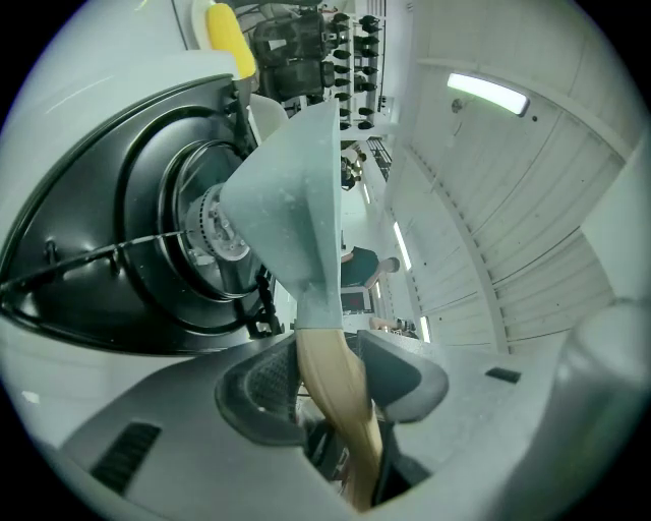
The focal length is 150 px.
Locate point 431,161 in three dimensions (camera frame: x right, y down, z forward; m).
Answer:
(1.929, -1.788, 2.270)

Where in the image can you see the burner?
(208, 228)

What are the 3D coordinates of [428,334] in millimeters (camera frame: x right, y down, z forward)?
(1730, 1331, 2209)

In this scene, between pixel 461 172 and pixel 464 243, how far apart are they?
1.06 metres

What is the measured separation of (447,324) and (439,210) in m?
2.02

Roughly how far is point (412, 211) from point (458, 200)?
139.5 centimetres

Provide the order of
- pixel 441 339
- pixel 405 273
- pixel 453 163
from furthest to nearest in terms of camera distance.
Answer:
pixel 405 273 > pixel 441 339 > pixel 453 163

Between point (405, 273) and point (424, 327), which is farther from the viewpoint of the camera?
point (405, 273)

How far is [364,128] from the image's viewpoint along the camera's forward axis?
2238 mm

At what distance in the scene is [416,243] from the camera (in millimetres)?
3225

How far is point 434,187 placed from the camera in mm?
2167

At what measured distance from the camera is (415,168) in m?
2.59

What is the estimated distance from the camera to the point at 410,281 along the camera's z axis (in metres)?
3.44

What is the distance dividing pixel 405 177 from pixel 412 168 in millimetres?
400

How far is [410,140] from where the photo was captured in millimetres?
2760

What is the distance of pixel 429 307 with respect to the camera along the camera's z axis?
9.025 feet

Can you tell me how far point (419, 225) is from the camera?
118.63 inches
